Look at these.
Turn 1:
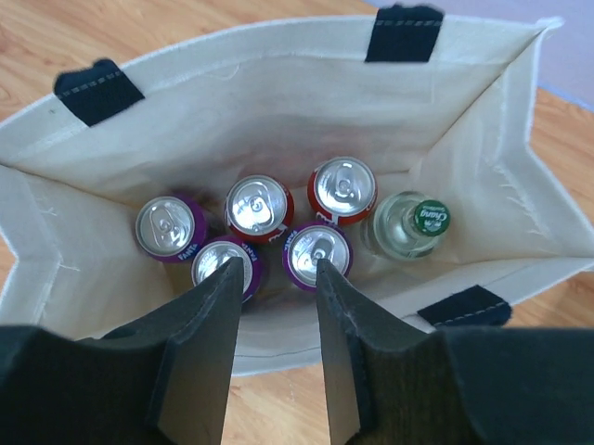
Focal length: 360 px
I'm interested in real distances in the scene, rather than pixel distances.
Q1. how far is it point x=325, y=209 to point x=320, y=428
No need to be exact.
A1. About 0.26 m

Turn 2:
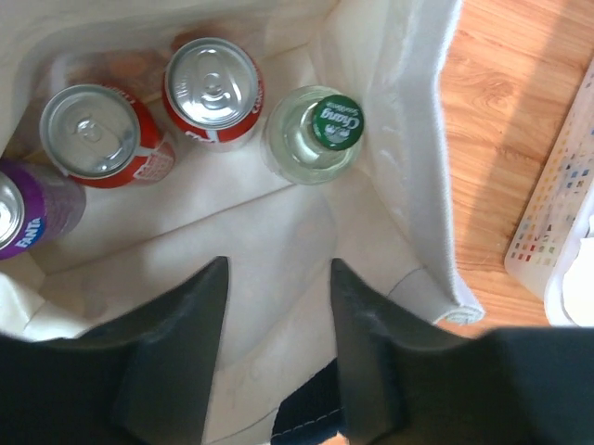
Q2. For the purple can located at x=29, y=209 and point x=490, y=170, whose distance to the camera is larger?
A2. Point x=490, y=170

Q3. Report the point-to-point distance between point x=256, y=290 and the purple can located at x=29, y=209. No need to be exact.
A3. About 0.20 m

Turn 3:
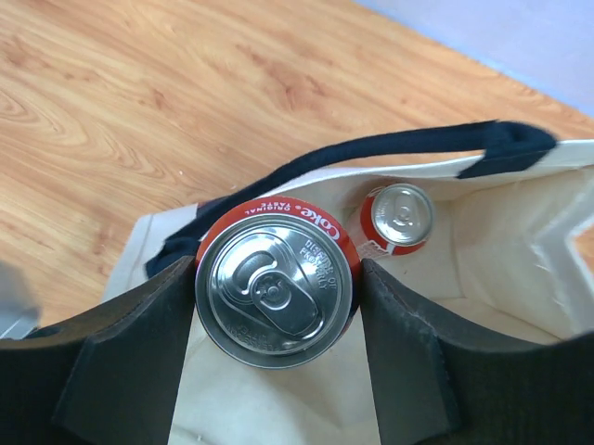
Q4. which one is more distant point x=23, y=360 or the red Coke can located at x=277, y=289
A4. The red Coke can located at x=277, y=289

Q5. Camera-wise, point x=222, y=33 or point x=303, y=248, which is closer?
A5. Point x=303, y=248

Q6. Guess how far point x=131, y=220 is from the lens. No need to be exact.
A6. About 0.41 m

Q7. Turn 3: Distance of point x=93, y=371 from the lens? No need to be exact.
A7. About 0.07 m

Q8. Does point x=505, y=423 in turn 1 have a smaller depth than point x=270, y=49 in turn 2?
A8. Yes

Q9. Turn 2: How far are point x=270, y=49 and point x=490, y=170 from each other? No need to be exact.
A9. About 0.26 m

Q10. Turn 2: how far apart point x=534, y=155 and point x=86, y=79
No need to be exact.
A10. About 0.42 m

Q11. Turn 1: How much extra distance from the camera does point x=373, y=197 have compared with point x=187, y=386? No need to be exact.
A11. About 0.25 m

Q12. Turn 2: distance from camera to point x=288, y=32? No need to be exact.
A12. About 0.27 m

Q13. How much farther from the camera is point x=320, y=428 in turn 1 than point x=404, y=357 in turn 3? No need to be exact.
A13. 0.32 m

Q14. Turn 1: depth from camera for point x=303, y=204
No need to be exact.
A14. About 0.40 m

